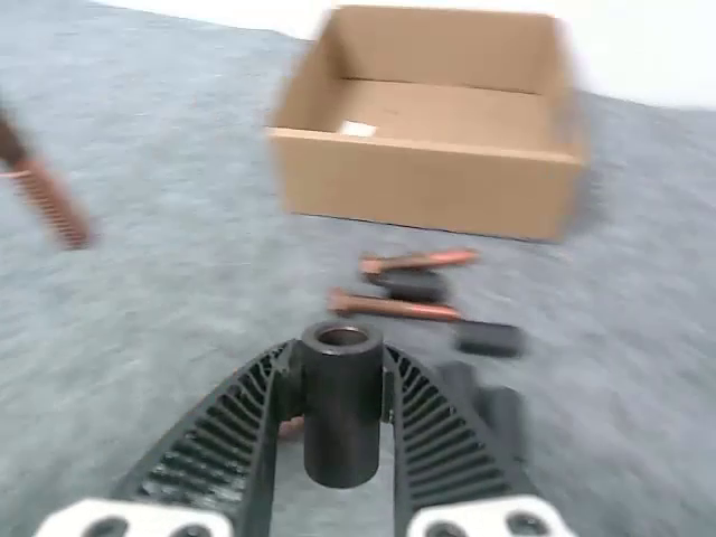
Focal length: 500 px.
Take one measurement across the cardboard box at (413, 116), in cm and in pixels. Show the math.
True size ≈ 19.9 cm
Edges: (279, 105), (579, 130)
Apparent size = √((579 − 279)² + (130 − 105)²) = 301 px
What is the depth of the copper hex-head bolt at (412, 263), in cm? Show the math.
True size ≈ 7.6 cm
Edges: (360, 266), (474, 260)
Apparent size = √((474 − 360)² + (266 − 260)²) = 114 px
Distance = focal length × true size / apparent size = 500 × 7.6 / 114 = 33.3 cm
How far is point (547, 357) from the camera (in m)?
0.284
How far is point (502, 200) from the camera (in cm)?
31.2
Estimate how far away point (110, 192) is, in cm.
37.8
